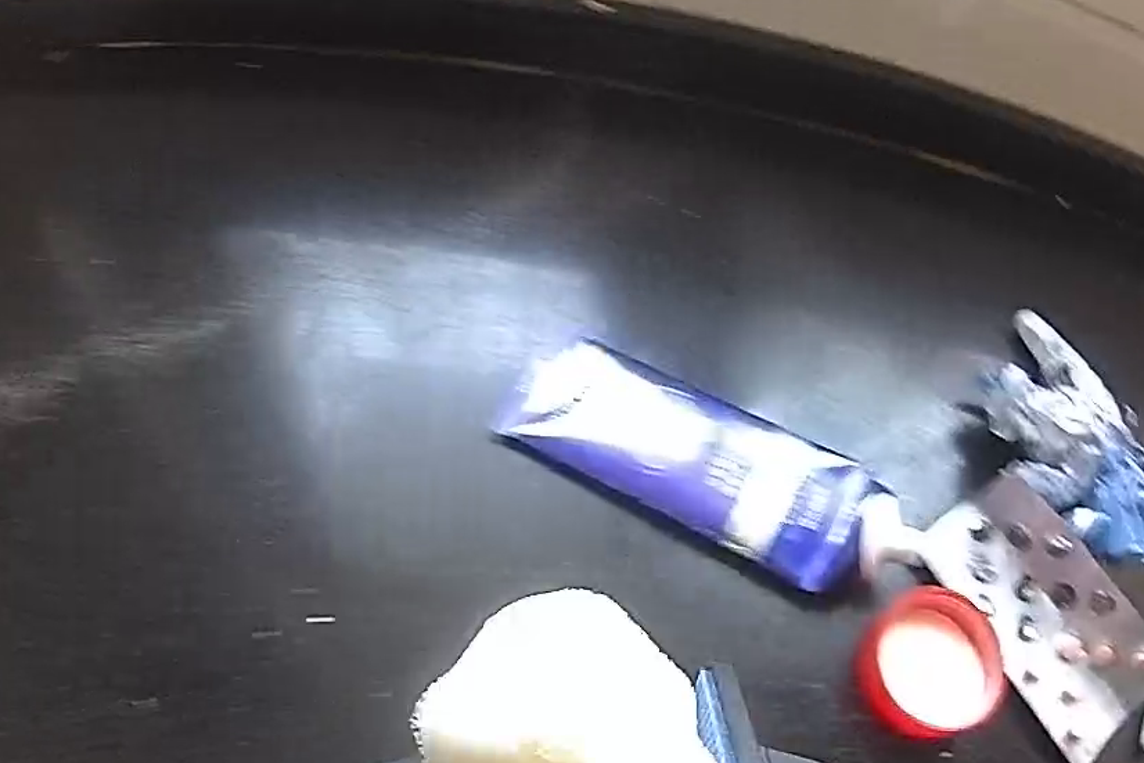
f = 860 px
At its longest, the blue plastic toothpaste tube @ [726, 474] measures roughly 13.4 cm.
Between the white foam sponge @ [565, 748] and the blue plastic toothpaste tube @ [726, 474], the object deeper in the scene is the blue plastic toothpaste tube.
